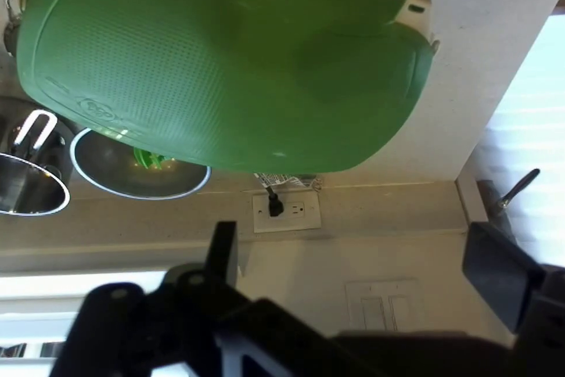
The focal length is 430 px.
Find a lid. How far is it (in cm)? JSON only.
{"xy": [220, 77], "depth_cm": 26.0}
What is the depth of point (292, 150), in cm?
32.2
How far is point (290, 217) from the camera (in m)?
0.768
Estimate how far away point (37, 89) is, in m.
0.286
